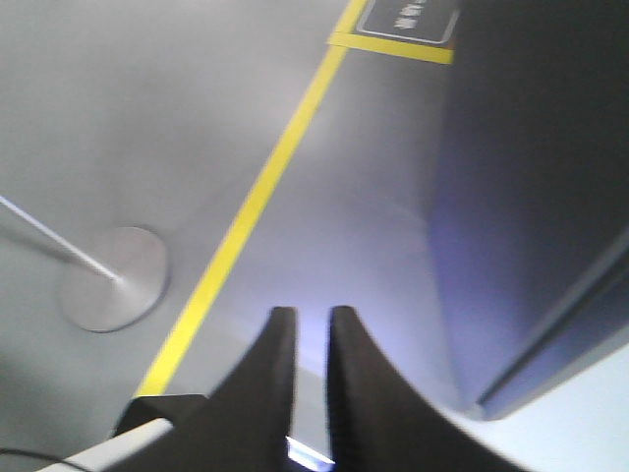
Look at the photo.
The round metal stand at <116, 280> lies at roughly 124 cm from the camera.
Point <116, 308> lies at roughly 121 cm from the camera.
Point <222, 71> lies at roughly 154 cm from the camera.
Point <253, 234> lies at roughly 123 cm from the camera.
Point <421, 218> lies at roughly 116 cm from the camera.
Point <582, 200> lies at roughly 40 cm from the camera.
